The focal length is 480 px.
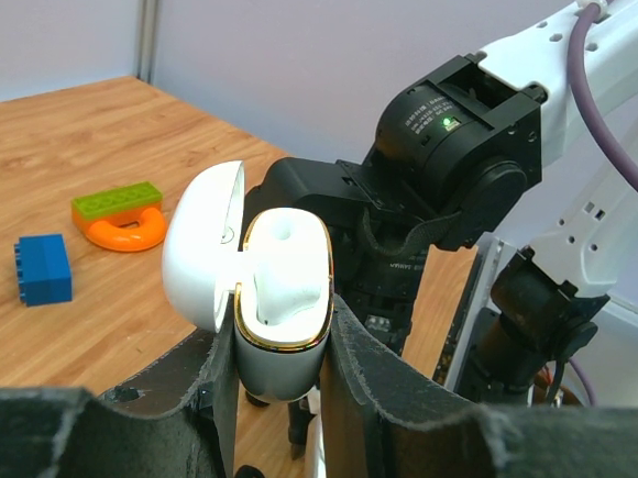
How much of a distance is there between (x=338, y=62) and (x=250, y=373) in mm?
736

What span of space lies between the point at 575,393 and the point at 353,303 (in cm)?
38.7

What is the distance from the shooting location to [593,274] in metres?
0.41

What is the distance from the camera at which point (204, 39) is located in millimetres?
852

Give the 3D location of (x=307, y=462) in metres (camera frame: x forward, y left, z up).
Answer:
(0.361, 0.009, -0.171)

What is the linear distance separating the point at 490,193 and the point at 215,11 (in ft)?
2.42

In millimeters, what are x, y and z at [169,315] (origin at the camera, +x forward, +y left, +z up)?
(452, 145, -75)

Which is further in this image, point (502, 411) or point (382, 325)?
point (382, 325)

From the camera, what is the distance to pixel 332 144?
831mm

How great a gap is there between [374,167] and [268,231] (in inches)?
6.79

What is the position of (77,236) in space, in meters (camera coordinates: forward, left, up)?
(0.498, 0.262, 0.002)

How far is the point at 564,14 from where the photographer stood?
0.878 feet

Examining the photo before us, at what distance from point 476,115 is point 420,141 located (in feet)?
0.10

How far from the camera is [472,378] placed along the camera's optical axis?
19.64 inches

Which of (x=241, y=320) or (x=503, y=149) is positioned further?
(x=503, y=149)

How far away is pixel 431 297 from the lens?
605 millimetres

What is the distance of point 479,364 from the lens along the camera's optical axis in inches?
19.91

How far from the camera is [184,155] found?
2.316 feet

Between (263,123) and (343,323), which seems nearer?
(343,323)

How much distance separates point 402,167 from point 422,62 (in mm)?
513

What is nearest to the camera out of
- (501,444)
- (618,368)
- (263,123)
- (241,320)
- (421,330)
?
(501,444)

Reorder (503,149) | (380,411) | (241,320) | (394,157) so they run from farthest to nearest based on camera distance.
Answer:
(394,157) → (503,149) → (241,320) → (380,411)

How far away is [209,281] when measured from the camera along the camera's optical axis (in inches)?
3.69
